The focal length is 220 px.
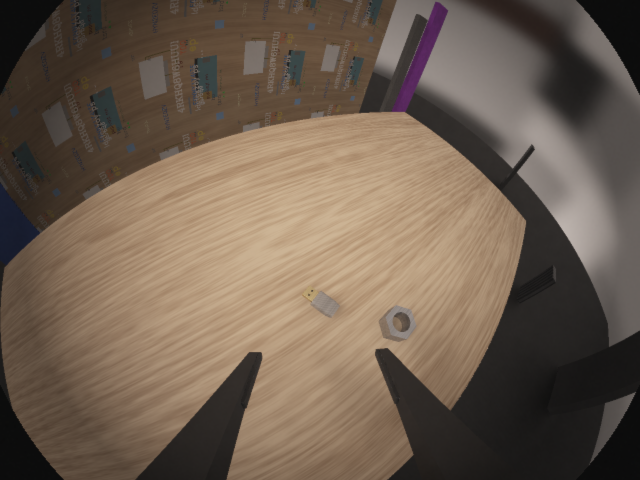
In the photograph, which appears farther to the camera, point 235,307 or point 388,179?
point 388,179

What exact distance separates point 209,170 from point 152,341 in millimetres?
239

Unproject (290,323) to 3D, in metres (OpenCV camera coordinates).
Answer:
(-0.027, 0.078, 0.192)

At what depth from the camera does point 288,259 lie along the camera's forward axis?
0.229m

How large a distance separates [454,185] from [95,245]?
24.96 inches

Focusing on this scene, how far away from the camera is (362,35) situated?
0.458 m

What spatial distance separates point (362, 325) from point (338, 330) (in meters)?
0.026

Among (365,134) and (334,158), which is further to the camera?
(365,134)

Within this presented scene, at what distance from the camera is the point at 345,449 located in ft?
0.427

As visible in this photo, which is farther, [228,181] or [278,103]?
[278,103]

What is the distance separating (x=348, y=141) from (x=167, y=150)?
44.1 cm

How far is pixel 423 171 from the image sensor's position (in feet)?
1.290

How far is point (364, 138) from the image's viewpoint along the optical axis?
1.360ft

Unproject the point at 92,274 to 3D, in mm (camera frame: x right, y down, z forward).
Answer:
(-275, 42, 158)

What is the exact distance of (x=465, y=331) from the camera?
0.216m

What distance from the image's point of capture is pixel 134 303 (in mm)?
162

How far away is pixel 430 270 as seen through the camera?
258 mm
